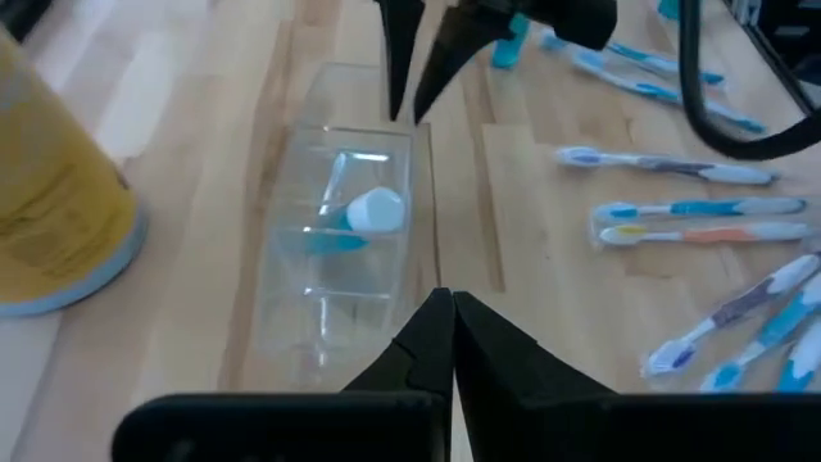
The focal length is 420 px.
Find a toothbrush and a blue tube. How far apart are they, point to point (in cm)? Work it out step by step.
Toothbrush: at (580, 155), depth ≈ 37.1 cm
Blue tube: at (503, 50), depth ≈ 43.9 cm
Gap across the image ≈ 13.6 cm
Depth gap = 43.9 - 37.1 = 6.8 cm
Straight-line distance = sqrt(gap across the image^2 + depth gap^2) = sqrt(13.6^2 + 6.8^2) = 15.2 cm
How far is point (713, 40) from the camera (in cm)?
51.7
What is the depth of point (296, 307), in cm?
28.3
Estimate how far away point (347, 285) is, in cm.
29.4
